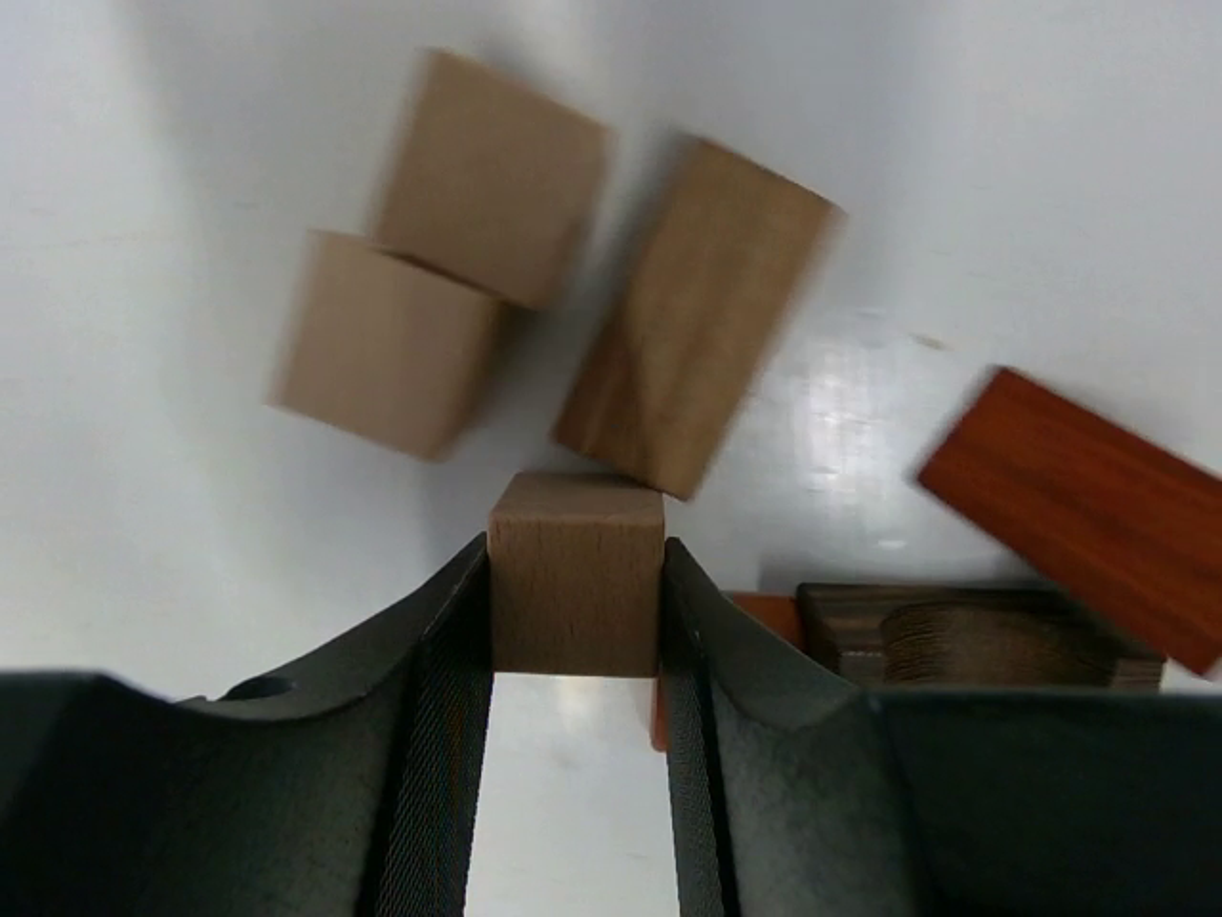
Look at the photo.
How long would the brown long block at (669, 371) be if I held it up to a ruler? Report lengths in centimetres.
5.9cm.
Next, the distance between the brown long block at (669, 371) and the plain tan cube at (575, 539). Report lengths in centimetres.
Somewhere around 3.5cm.
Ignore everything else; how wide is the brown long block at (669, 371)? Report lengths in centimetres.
About 2.7cm across.
